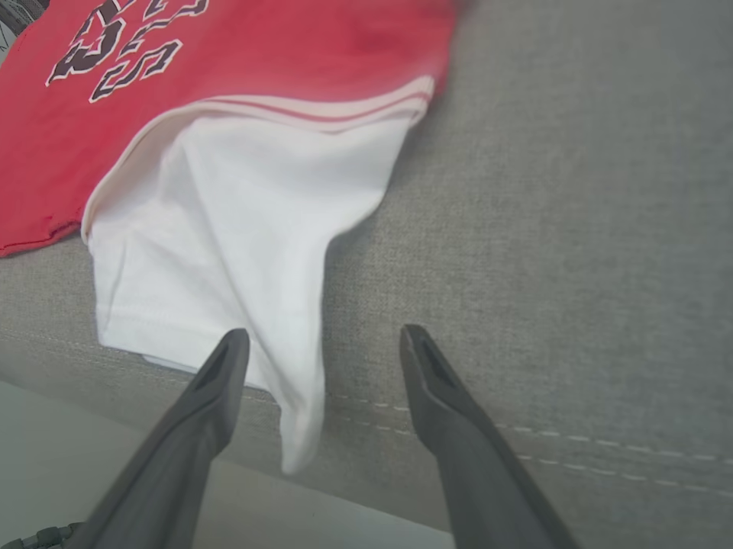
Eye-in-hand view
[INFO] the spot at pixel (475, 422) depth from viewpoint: 77 mm
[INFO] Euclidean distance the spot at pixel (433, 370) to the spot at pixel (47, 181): 219 mm
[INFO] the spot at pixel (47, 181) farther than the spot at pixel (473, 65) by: 65 mm
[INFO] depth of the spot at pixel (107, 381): 160 mm
